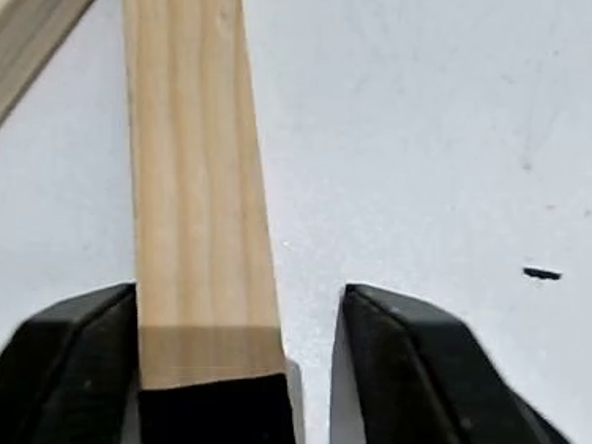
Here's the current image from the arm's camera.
sensor-to-loose crossbar at pixel x=194, y=144 distance: 0.098 metres.
nearer to lens (pixel x=22, y=109 / pixel x=65, y=389): Pixel x=65, y=389.
pixel x=438, y=337 distance from lens: 0.071 metres.
viewer distance to pixel x=569, y=332: 0.101 metres.
